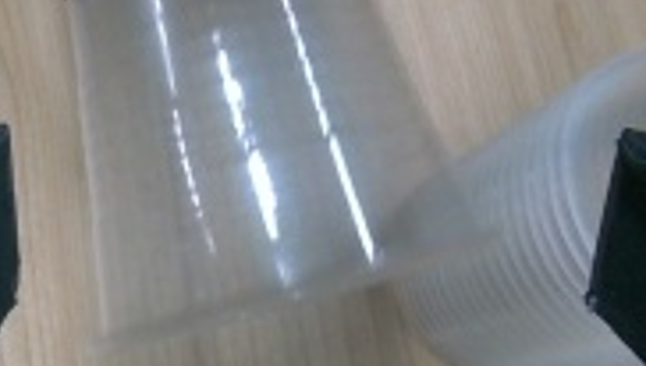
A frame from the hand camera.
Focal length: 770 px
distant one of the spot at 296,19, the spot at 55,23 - The spot at 55,23.
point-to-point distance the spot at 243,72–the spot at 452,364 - 14.8 cm.
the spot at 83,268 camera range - 21.7 cm.
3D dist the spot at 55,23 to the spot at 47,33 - 0.5 cm.
